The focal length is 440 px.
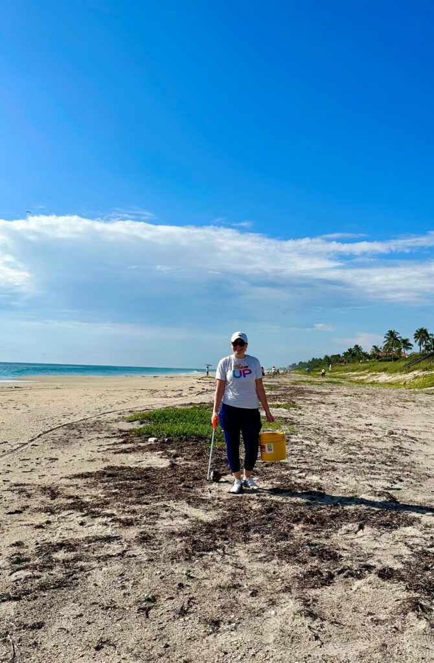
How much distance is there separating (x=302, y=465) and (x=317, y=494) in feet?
5.47

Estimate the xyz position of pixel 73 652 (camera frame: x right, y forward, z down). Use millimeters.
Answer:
(-1040, 3215, 2331)

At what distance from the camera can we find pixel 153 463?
867cm

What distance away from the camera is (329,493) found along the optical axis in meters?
6.86

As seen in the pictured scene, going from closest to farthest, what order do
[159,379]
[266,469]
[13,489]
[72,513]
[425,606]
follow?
[425,606] → [72,513] → [13,489] → [266,469] → [159,379]

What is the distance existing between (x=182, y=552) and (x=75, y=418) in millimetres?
10788

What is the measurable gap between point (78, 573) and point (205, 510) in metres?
2.11

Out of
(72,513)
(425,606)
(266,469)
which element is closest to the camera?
(425,606)

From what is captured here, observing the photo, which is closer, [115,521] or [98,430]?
[115,521]

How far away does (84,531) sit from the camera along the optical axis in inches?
207

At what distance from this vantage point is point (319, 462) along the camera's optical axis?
875 centimetres

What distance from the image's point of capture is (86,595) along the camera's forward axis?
12.9 feet

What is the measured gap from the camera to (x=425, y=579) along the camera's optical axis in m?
4.18

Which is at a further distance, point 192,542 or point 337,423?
point 337,423

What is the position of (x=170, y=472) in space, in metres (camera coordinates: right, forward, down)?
(-0.85, 8.02, 2.55)

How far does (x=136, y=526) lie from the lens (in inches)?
214

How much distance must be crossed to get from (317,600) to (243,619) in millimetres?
721

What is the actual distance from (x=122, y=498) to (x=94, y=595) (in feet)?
8.54

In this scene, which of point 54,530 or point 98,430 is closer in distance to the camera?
point 54,530

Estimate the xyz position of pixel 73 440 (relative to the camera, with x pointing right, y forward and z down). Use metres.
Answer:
(-3.54, 10.94, 2.69)

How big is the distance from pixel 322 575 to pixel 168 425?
8.16 metres

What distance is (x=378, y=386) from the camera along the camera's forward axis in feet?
133

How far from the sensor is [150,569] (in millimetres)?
4383
